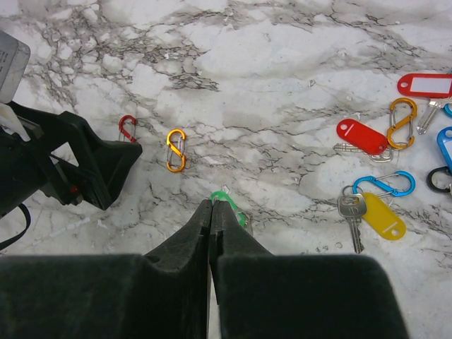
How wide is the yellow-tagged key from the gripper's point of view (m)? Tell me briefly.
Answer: Just about 0.022 metres.
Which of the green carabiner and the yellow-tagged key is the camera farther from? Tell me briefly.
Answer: Farther: the green carabiner
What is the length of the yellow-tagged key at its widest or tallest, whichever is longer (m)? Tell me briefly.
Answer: 0.041 metres.
